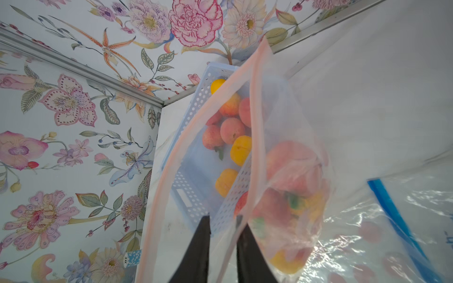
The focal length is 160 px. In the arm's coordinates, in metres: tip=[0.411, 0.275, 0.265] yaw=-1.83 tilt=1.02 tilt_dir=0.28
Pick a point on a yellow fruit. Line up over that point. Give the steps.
Yellow fruit: pixel (224, 183)
Going straight down, the gripper lands at: (316, 209)
Offset right in the image ≈ -0.152 m
Offset up in the image ≈ 0.043 m
Image right, in the arm's axes = (cos(yaw), sin(yaw)) = (cos(-1.83), sin(-1.83)) = (-0.256, -0.967)
Image up, in the arm's axes = (-sin(yaw), cos(yaw)) = (0.967, -0.256)
Move = offset right × image right + offset up × image up = -0.152 × (-0.256, -0.967) + 0.043 × (0.967, -0.256) = (0.080, 0.136) m
Target = tip + move = (0.411, 0.275) + (0.080, 0.136) = (0.491, 0.411) m
Distance to move = √(0.080² + 0.136²) = 0.158 m
Lined up already (within 0.02 m)? 0.158 ≥ 0.02, so no
